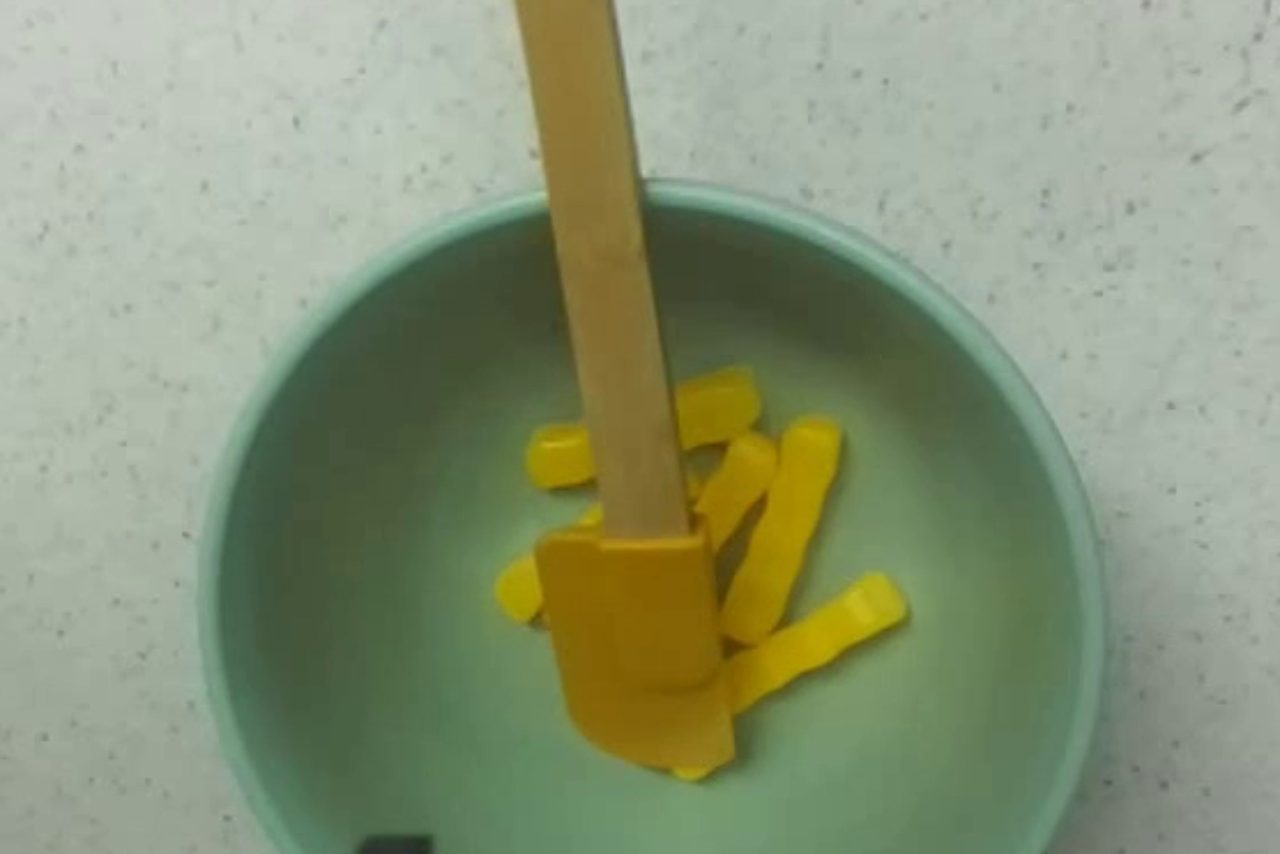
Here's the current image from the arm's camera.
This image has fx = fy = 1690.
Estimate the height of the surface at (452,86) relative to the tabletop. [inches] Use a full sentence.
The surface at (452,86) is 0.0 inches above the tabletop.

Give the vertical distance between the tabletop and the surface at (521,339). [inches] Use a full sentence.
Relative to the tabletop, the height of the surface at (521,339) is 1.0 inches.

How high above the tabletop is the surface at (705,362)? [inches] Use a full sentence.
The surface at (705,362) is 0.7 inches above the tabletop.

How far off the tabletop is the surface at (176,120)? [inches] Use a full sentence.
Relative to the tabletop, the height of the surface at (176,120) is 0.0 inches.

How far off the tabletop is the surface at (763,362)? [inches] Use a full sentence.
Relative to the tabletop, the height of the surface at (763,362) is 0.8 inches.

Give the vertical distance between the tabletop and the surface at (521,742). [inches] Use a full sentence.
The surface at (521,742) is 0.6 inches above the tabletop.

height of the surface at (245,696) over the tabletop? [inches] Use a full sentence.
Measured up from the tabletop, the surface at (245,696) is at 3.0 inches.

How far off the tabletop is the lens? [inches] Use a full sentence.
The lens's height over the tabletop is 14.8 inches.

